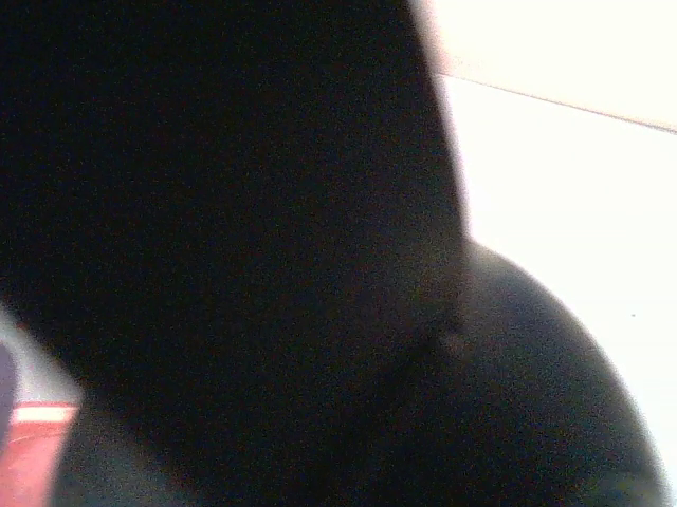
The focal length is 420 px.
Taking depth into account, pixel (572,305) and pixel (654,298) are 6.5 centimeters apart.
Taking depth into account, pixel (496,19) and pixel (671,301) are 29.1 centimeters apart.
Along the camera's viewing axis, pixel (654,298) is 30.7 centimeters out.
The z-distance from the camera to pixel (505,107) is 41.9 centimeters.
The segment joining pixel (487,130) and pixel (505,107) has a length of 4.4 centimeters.
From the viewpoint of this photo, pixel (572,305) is 30.2 centimeters away.
